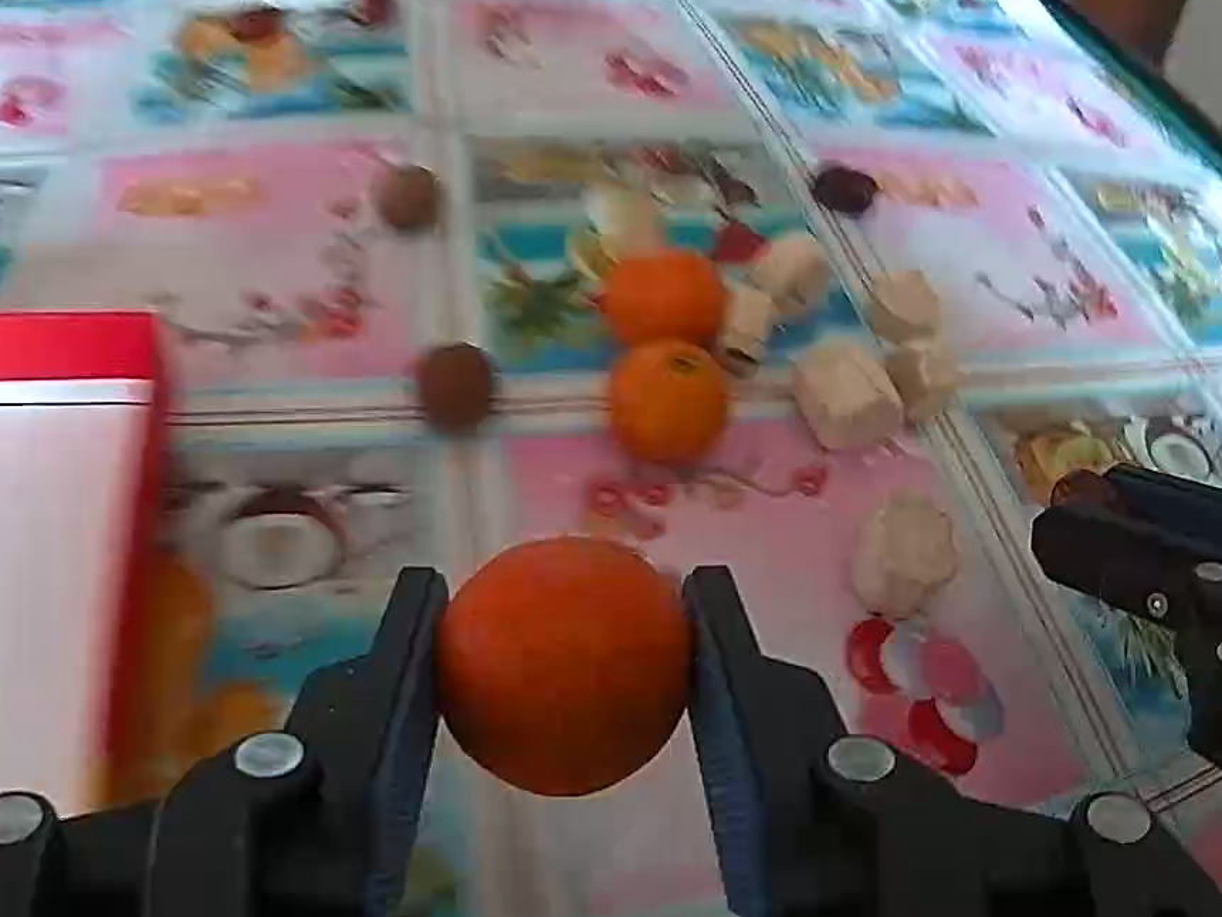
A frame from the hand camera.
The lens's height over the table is 6.8 inches.
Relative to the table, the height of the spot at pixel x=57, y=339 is 1.2 inches.
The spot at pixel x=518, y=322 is 0.0 inches above the table.
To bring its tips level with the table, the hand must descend 2.2 inches.
